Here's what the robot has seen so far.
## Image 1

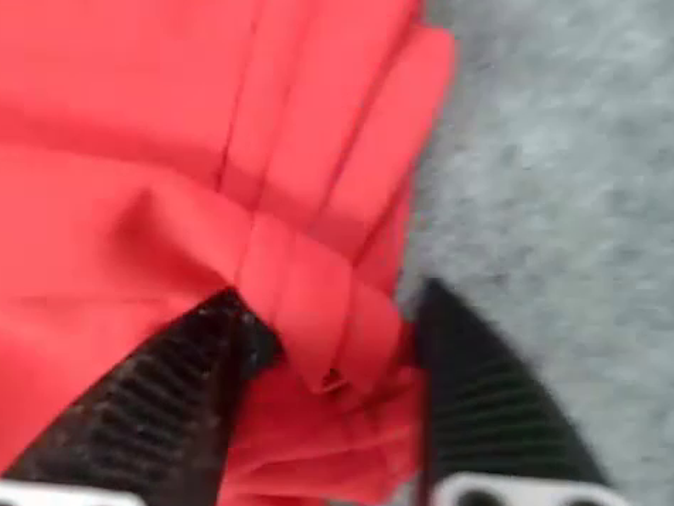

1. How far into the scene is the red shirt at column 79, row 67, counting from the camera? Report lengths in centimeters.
Maybe 10.7 centimetres.
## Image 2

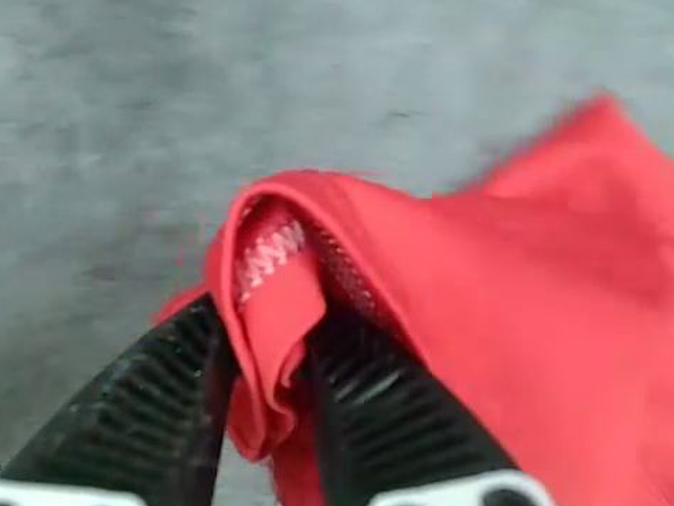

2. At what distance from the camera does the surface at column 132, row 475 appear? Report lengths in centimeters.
Estimated at 8.5 centimetres.
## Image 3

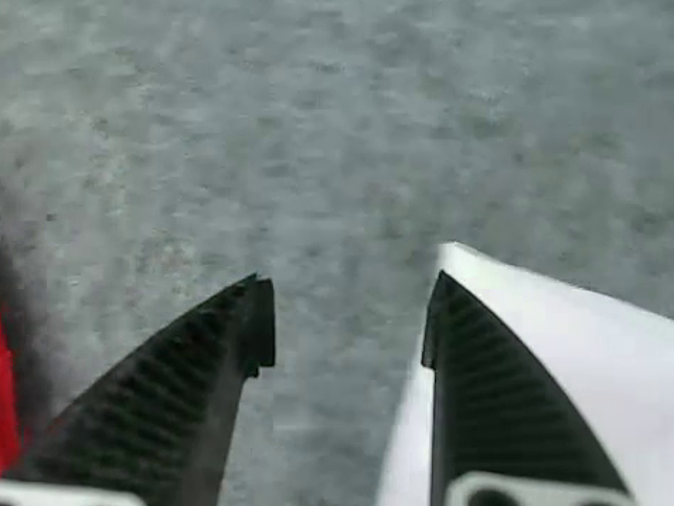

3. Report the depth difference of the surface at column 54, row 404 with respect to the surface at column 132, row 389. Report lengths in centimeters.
Something like 7.3 centimetres.
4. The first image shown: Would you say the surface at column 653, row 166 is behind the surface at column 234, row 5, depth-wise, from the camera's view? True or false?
true
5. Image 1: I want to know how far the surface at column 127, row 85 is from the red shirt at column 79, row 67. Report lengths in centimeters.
It's about 0.9 centimetres.
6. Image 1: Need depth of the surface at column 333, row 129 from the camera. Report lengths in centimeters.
11.0 centimetres, roughly.
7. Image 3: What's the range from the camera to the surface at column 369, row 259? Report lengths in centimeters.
Its depth is about 17.8 centimetres.
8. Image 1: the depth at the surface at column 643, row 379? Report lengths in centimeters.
Depth: 14.6 centimetres.
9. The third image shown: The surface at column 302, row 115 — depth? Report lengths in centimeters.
I'd say 17.1 centimetres.
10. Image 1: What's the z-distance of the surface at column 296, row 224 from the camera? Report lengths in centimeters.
That's 11.7 centimetres.
